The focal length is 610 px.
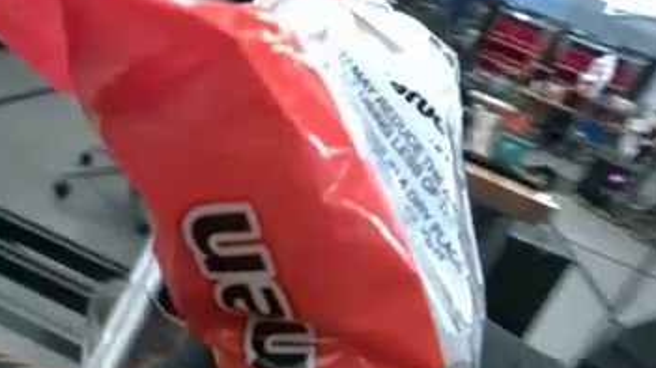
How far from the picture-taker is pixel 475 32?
4273 millimetres

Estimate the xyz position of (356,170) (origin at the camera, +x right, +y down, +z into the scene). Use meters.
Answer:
(0.003, -0.001, 0.063)

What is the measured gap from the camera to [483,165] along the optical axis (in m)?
1.772

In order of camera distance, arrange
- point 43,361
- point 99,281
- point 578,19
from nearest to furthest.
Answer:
point 99,281
point 43,361
point 578,19

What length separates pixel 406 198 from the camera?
6.8cm

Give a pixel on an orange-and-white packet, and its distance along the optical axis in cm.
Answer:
(305, 236), 6.1 cm

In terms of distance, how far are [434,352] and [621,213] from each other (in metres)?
4.732

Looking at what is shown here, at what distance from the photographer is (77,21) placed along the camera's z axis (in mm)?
61

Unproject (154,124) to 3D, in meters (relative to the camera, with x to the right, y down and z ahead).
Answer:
(-0.018, -0.006, 0.061)

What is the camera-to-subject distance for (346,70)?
6.8 cm

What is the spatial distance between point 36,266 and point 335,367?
1.674 feet

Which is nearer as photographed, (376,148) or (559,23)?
(376,148)

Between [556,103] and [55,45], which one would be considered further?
[556,103]

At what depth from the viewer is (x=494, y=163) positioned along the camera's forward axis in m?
1.770

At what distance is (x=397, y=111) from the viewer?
0.233 ft

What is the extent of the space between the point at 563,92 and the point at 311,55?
15.325 ft

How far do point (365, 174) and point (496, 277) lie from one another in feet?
6.722

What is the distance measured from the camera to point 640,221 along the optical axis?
4.317m
